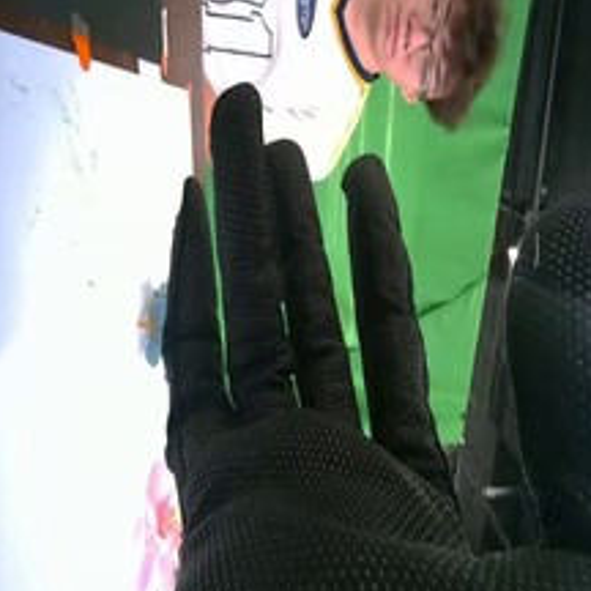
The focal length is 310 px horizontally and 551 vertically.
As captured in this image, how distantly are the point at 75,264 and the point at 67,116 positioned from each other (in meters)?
0.05

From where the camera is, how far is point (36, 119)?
16.1 centimetres

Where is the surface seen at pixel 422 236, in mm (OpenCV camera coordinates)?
(494, -128, 1189)

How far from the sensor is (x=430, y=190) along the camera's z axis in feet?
3.82

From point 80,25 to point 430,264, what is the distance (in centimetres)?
120.8

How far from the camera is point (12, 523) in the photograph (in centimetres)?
15.6

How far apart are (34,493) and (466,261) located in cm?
130.0

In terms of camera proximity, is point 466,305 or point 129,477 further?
point 466,305

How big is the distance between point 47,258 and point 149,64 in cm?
14.2

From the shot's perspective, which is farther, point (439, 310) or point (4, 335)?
point (439, 310)

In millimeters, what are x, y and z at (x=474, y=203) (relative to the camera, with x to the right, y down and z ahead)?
(674, -194, 1142)

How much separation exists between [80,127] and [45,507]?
126 millimetres

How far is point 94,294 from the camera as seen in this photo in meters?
0.20

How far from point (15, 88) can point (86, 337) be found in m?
0.09

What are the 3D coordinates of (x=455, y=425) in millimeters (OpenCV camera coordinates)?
(677, 310, 1287)

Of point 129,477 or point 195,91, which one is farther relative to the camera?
point 195,91

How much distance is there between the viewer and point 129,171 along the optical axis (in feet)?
0.79

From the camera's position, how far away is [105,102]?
0.691 ft

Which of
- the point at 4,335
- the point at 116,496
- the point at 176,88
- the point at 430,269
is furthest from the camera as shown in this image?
the point at 430,269

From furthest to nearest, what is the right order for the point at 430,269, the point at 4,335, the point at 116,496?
the point at 430,269 > the point at 116,496 > the point at 4,335

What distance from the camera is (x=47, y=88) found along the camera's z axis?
16.7cm

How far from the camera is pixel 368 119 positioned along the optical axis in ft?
3.77

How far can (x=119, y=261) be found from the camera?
0.754 ft
